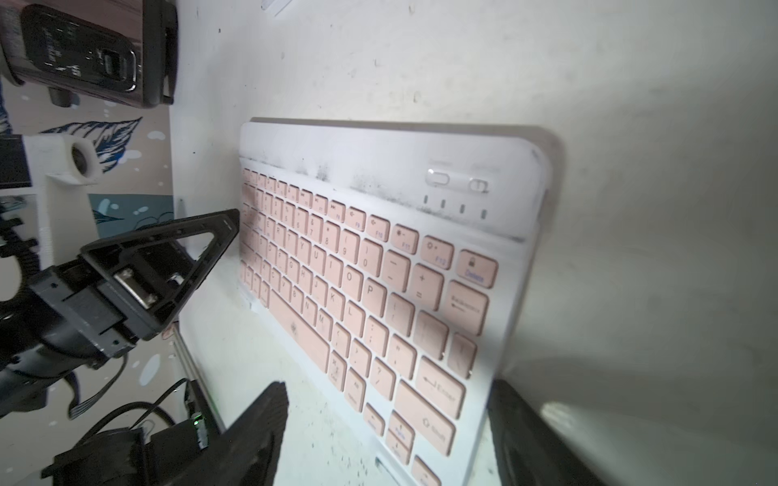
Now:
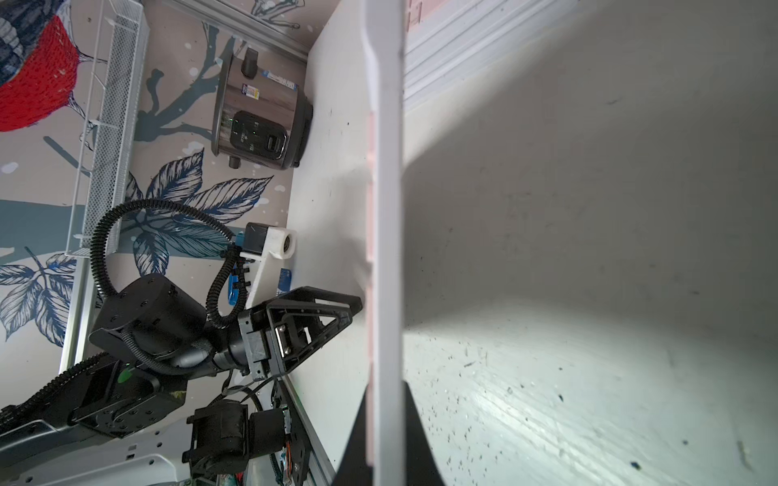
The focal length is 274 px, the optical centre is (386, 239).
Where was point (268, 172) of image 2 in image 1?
[130, 113]
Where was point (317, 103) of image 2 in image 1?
[181, 4]
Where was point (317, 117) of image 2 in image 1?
[184, 25]
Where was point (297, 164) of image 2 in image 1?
[170, 99]
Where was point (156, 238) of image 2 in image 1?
out of view
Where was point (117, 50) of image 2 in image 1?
out of view
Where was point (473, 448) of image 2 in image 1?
out of view
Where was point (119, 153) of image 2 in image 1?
out of view
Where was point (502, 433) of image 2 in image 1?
out of view
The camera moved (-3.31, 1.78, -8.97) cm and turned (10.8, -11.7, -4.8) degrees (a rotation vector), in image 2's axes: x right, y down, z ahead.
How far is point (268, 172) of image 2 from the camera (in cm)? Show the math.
In image 1: (130, 113)
Lens distortion: small, but non-square pixels can throw off triangulation
Depth ~ 73.3 cm
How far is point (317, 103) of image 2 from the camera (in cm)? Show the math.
In image 1: (181, 4)
Lens distortion: small, but non-square pixels can throw off triangulation
Depth ~ 59.3 cm
